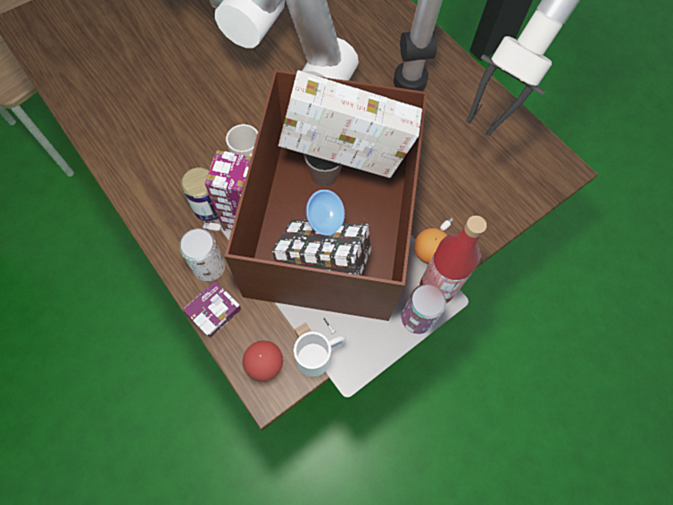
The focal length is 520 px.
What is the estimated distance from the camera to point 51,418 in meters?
1.767

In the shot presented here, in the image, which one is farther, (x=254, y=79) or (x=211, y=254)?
(x=254, y=79)

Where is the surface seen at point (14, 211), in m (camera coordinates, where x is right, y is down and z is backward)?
(-1.261, -0.163, -2.060)

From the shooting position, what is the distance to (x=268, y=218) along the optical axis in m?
1.135

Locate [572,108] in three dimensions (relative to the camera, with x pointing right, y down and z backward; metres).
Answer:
(1.056, -0.645, -2.328)

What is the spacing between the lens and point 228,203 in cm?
99.6

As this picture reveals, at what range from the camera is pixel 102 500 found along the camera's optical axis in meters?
1.677

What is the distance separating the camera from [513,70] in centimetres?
82.8

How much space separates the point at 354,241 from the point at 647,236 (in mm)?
1652

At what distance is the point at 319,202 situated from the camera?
1.007m

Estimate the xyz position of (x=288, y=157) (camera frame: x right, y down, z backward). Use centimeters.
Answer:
(-10.9, -21.7, -119.6)

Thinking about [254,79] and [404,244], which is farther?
[254,79]

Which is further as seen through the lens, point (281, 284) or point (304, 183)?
point (304, 183)

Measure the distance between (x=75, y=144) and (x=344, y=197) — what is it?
0.630 meters

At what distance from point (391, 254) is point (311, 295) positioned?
0.220 metres

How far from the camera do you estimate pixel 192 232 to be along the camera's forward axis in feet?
3.241

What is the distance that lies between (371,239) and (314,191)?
170 millimetres

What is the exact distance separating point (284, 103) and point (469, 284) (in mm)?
1168

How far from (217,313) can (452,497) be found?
1135 mm

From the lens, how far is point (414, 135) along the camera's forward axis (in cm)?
92.8

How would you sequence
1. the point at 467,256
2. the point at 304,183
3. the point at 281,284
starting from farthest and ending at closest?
the point at 304,183 → the point at 281,284 → the point at 467,256

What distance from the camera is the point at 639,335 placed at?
1.931m

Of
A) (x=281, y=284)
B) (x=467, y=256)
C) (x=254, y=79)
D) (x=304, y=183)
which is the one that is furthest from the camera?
(x=254, y=79)
